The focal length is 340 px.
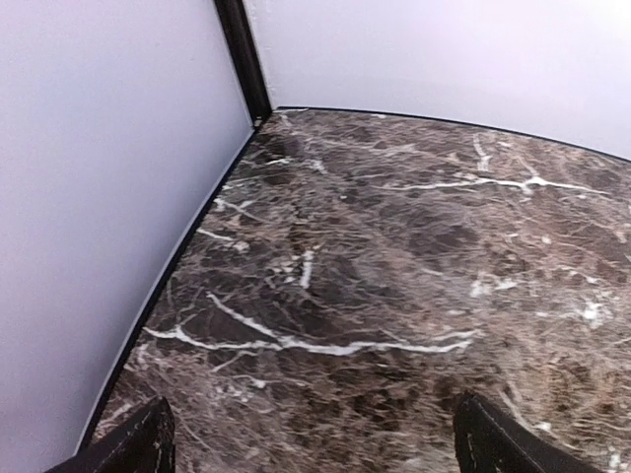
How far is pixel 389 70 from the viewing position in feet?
1.315

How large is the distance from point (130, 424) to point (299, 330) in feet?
0.649

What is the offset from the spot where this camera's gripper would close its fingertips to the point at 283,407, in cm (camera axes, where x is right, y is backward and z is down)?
(-2.0, -13.5, 7.0)

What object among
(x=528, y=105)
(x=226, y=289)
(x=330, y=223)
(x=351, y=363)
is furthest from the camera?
(x=528, y=105)

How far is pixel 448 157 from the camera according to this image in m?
0.358

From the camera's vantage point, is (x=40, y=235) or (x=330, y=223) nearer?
(x=40, y=235)

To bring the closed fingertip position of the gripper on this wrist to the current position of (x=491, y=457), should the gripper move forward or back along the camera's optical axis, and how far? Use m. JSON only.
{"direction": "back", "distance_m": 0.023}

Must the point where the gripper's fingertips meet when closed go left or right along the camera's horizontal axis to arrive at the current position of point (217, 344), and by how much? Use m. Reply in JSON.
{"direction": "left", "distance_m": 0.077}

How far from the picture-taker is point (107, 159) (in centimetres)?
27.2

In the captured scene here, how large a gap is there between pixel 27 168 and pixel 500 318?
0.391 m

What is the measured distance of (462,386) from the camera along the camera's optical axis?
0.700 feet

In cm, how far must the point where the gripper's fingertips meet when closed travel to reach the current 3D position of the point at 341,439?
14.5

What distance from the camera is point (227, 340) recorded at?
26.7cm

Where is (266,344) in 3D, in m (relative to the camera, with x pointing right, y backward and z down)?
(-0.032, -0.260, 0.085)

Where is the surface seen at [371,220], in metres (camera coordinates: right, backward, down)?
(0.061, -0.320, -0.017)

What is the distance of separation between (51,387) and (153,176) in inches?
9.35

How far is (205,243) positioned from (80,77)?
0.203 m

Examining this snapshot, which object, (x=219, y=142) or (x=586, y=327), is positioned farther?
(x=219, y=142)

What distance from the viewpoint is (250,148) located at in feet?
1.388

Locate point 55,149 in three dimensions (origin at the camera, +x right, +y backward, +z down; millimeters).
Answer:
(-204, -215, -72)

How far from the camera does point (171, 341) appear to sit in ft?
0.895

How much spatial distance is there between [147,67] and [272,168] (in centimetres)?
18.4

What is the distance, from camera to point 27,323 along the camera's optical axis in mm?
203

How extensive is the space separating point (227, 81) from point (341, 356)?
388 millimetres

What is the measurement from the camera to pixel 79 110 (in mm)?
230

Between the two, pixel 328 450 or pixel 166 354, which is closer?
pixel 328 450

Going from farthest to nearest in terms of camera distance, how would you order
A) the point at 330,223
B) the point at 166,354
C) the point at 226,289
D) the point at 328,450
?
the point at 330,223, the point at 226,289, the point at 166,354, the point at 328,450
